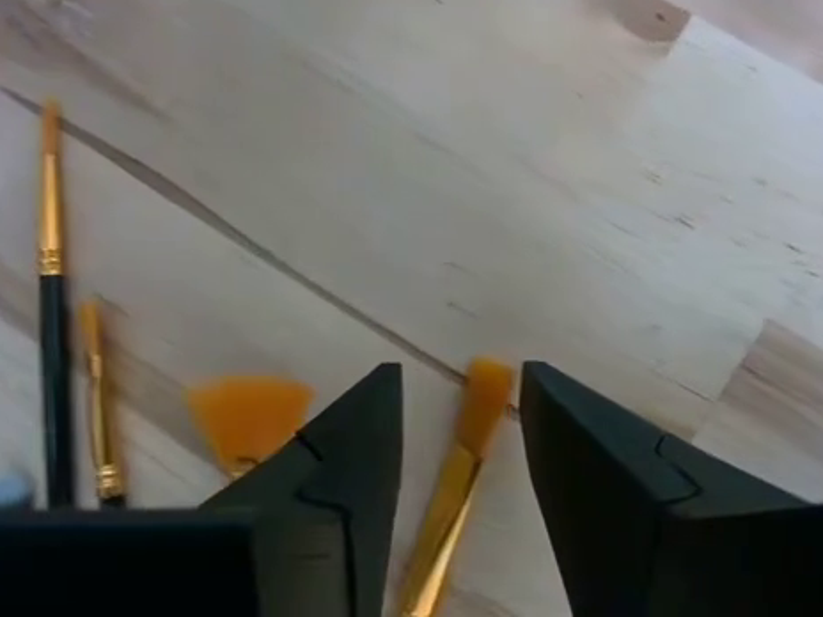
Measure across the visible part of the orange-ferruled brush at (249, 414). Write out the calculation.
Actual span ≈ 2.4 cm
Endpoints: (208, 437), (303, 385)
Span in the image = √((303 − 208)² + (437 − 385)²) = 108 px
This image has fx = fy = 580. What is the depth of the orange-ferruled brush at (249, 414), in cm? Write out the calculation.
Distance = focal length × actual span / span in the image = 580 × 2.4 / 108 = 12.9 cm
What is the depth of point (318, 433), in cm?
7.5
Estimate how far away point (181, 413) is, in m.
0.124
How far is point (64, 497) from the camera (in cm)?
12.5
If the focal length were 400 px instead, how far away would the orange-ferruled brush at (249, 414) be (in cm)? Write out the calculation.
Distance = focal length × actual span / span in the image = 400 × 2.4 / 108 = 8.9 cm
